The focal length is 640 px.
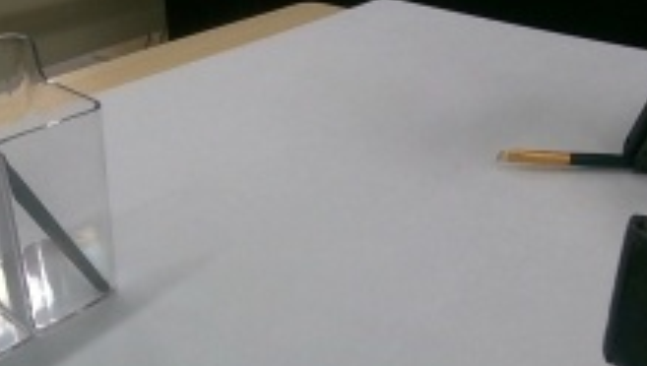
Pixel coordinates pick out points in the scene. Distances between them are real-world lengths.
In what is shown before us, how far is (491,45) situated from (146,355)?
1.525 ft

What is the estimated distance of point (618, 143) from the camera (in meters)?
0.439

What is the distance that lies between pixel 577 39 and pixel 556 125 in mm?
210

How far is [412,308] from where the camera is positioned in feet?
0.904

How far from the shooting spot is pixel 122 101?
0.441m

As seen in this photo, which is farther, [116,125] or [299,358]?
[116,125]

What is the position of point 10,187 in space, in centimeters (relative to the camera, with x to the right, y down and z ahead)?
(-10.6, 0.1, 20.3)

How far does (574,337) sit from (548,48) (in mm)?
391

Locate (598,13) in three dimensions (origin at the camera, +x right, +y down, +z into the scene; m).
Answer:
(0.485, -0.305, 1.235)

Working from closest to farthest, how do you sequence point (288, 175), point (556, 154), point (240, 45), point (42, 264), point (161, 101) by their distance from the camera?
point (42, 264), point (288, 175), point (556, 154), point (161, 101), point (240, 45)

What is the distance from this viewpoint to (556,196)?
371mm

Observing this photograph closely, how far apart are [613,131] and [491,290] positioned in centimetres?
21.5

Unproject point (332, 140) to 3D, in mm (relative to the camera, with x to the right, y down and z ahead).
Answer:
(4, -27, 413)

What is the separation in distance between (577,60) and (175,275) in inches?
17.10

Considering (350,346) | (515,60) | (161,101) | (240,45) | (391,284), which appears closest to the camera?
(350,346)

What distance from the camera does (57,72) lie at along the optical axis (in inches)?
68.55

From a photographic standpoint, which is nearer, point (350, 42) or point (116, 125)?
point (116, 125)

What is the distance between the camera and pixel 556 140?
43.6cm

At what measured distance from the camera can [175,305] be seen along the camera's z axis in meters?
0.262

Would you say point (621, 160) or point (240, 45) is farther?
point (240, 45)

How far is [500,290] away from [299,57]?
0.315 m

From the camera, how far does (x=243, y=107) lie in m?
0.450

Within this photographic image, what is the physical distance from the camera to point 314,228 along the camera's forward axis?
12.71 inches
